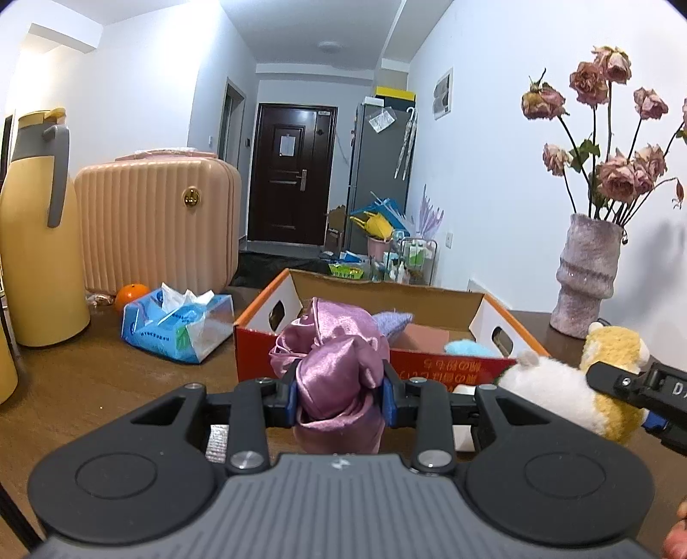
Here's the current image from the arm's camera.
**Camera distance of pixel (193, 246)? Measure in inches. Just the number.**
17.5

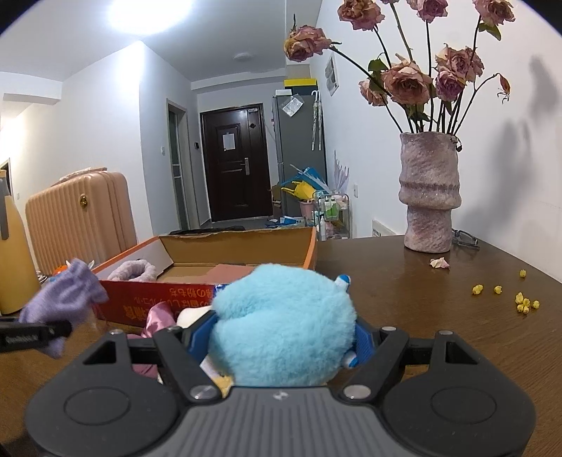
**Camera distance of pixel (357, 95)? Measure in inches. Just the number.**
55.0

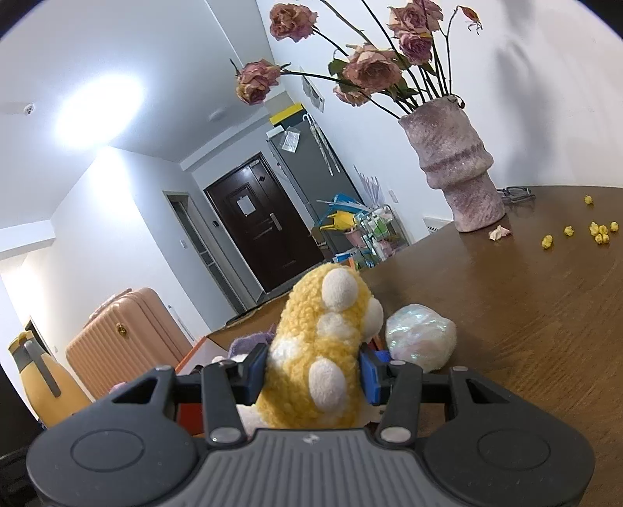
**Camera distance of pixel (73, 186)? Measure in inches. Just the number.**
94.7

